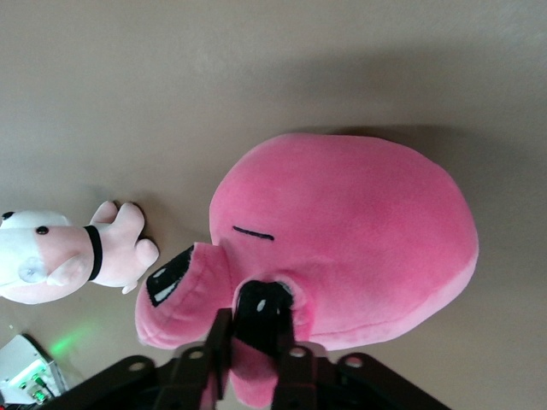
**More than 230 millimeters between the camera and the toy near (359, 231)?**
No

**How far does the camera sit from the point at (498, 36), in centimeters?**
21

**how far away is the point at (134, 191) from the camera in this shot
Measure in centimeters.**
46

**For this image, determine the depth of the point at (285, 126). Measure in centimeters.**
31

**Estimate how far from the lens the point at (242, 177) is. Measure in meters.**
0.22

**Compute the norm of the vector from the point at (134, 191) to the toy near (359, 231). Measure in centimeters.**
37

